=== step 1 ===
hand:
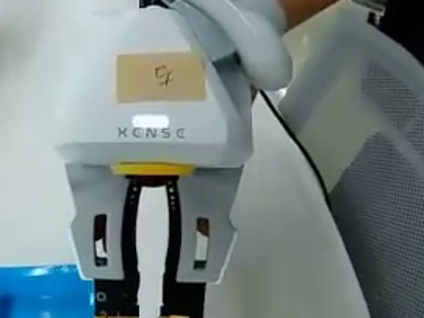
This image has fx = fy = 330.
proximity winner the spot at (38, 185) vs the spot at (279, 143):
the spot at (38, 185)
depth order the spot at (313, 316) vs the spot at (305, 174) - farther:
the spot at (305, 174)
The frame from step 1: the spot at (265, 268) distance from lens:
29.5 cm
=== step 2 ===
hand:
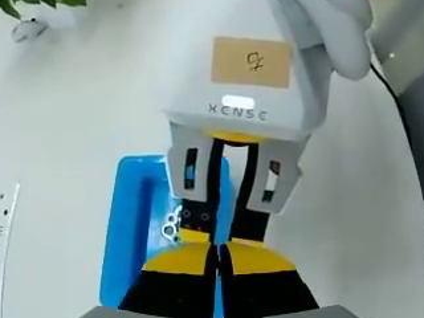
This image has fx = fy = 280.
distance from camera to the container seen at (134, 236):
30.8 cm
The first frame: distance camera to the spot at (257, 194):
35.1 cm
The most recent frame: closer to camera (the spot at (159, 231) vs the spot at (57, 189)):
the spot at (159, 231)
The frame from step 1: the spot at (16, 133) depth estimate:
39.1 cm
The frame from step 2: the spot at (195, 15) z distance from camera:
8.7 cm
